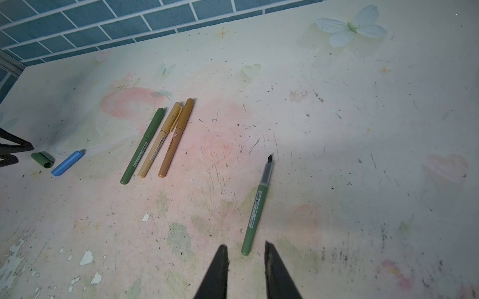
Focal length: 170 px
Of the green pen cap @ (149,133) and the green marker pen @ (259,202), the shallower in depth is the green marker pen.
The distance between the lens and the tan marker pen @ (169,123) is 11.6 in.
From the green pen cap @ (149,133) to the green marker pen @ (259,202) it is 8.8 in.
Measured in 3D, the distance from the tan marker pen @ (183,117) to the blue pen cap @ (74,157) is 8.9 in.
